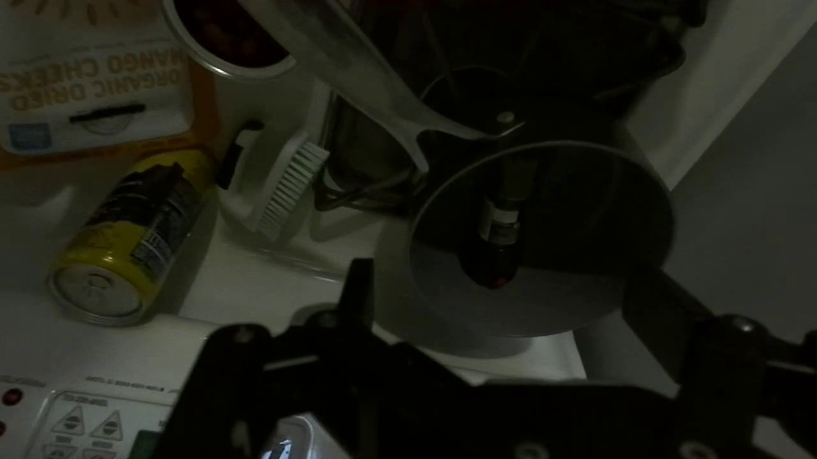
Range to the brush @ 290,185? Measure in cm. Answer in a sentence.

Seen from the camera, the brush @ 290,185 lies at a depth of 35.5 cm.

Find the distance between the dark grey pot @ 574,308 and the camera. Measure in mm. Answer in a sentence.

The dark grey pot @ 574,308 has a depth from the camera of 371 mm.

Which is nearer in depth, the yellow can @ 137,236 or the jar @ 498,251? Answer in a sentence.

Weighing the yellow can @ 137,236 against the jar @ 498,251 for camera distance, the nearer is the yellow can.

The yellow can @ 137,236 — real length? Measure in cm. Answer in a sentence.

Taking its longest dimension, the yellow can @ 137,236 measures about 13.5 cm.

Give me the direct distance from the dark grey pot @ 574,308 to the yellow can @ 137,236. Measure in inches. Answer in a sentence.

The estimated distance from the yellow can @ 137,236 to the dark grey pot @ 574,308 is 12.3 in.

